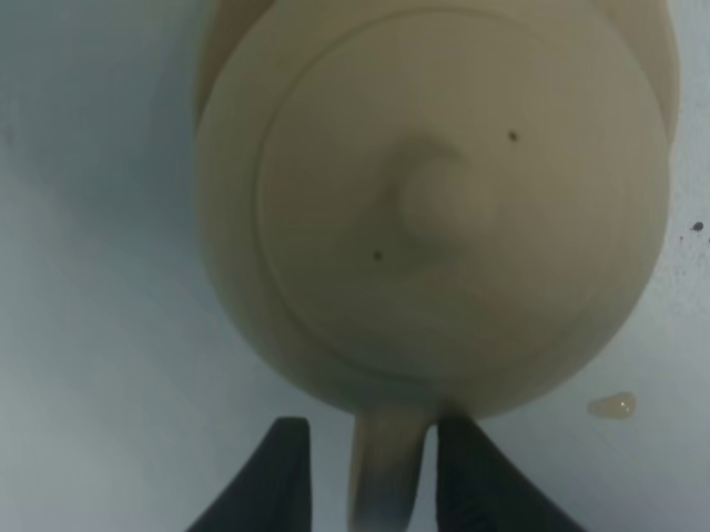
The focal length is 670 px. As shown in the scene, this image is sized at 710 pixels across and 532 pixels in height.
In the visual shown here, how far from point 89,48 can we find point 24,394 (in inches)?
3.93

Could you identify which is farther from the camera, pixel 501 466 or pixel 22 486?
pixel 22 486

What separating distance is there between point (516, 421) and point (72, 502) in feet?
0.448

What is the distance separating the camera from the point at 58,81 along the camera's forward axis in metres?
0.164

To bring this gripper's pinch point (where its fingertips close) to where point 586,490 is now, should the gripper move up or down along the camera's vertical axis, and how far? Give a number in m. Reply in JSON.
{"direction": "down", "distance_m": 0.035}

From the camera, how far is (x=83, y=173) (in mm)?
172

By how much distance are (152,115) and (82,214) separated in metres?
0.033

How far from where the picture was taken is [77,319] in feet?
0.611

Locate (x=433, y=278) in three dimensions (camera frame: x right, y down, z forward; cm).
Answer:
(1.1, 0.1, 10.4)

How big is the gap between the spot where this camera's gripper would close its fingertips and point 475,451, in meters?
0.025

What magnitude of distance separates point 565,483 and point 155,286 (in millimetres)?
131

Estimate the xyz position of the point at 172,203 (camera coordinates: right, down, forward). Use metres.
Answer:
(-0.048, -0.017, 0.174)

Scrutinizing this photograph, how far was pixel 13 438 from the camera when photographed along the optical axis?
0.201 m

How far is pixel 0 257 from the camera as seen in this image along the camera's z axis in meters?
0.181

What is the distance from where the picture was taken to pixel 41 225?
17.7 cm

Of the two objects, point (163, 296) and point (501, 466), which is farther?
point (163, 296)

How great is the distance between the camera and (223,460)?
0.201m

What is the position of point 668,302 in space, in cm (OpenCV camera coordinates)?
(8.1, 0.8, 18.0)

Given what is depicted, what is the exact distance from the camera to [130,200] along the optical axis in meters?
0.174

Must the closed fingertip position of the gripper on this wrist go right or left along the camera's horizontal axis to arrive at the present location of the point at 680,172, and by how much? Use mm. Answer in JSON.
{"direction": "right", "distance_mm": 76}

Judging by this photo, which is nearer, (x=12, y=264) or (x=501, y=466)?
(x=501, y=466)

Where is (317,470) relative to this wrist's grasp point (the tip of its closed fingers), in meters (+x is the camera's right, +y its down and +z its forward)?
(-0.016, 0.030, 0.078)

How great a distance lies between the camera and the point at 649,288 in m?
0.178

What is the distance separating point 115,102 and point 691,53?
0.137m
